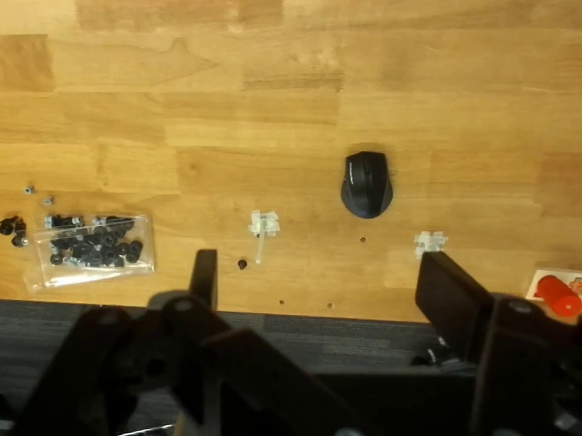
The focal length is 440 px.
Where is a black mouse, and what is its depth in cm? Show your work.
Pixel: (367, 182)
Edges: (366, 151), (366, 218)
Size in the image = 218 - 151 = 67 px
Real size ≈ 9.8 cm
Depth = focal length · real size / size in the image = 440 · 9.8 / 67 = 64.4 cm
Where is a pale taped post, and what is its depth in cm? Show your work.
Pixel: (430, 240)
Edges: (416, 247), (444, 236)
Size in the image = √((444 - 416)² + (247 - 236)²) = 30 px
Real size ≈ 4.4 cm
Depth = focal length · real size / size in the image = 440 · 4.4 / 30 = 64.5 cm
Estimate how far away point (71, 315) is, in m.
1.884
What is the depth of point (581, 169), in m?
0.602
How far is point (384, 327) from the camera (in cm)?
169.0
